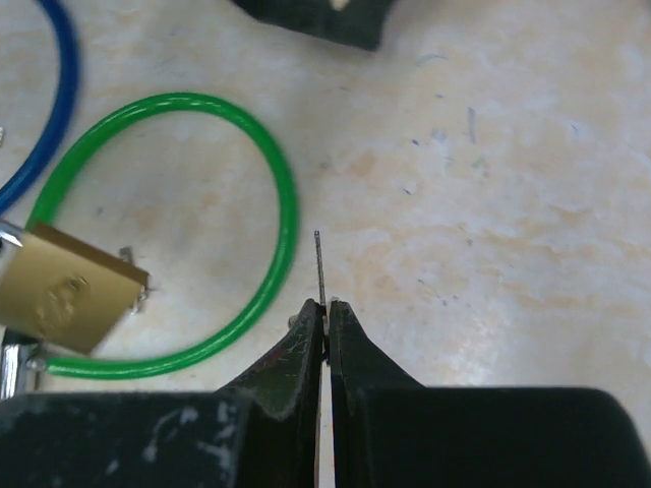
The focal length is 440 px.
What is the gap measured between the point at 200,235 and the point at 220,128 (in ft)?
0.255

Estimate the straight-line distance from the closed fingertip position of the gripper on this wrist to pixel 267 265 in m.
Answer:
0.163

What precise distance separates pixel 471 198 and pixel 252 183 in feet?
0.492

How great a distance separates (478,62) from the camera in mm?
293

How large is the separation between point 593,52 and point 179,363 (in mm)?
347

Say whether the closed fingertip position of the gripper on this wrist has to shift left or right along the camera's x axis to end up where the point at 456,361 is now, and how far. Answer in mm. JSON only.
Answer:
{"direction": "right", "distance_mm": 83}

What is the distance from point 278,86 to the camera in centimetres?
31.4

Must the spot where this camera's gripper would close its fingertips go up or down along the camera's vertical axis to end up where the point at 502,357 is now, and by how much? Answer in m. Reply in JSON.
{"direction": "down", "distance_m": 0.052}

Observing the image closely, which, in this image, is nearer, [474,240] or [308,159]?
[474,240]

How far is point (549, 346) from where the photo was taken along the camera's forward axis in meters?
0.275

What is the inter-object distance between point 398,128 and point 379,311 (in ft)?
0.409

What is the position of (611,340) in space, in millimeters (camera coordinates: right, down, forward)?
(182, 61, 269)

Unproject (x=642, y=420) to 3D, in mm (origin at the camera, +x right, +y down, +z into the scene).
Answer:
(198, 110, 263)

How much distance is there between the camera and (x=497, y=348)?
0.279 m

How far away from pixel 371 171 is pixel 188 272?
5.78 inches

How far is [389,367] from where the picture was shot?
3.46 inches

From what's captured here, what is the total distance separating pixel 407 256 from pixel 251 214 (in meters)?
0.112

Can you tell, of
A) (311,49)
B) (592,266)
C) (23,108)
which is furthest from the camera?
(23,108)

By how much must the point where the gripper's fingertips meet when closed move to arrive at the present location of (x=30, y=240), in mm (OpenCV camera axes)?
(-119, -23, 29)

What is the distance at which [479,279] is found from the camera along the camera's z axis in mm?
284

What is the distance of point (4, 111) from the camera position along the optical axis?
346 mm

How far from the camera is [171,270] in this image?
0.317 m

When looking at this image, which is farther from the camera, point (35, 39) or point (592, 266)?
point (35, 39)

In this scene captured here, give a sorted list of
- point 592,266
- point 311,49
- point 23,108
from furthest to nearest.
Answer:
point 23,108 → point 311,49 → point 592,266

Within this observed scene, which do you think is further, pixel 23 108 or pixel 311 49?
pixel 23 108

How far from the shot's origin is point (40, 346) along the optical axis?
0.324 meters

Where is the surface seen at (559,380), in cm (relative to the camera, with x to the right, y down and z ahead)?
(15.0, 8.7, 27.2)
